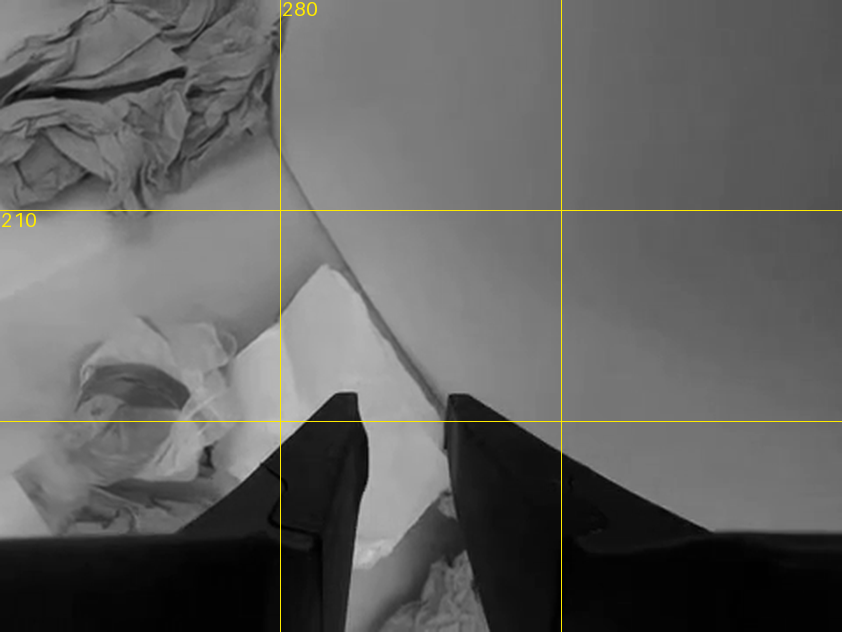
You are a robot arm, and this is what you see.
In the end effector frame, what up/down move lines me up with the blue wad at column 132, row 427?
1.7cm down
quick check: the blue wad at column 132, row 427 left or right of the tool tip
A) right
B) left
B) left
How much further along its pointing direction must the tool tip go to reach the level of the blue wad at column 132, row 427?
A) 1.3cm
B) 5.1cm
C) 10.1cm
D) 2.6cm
D) 2.6cm
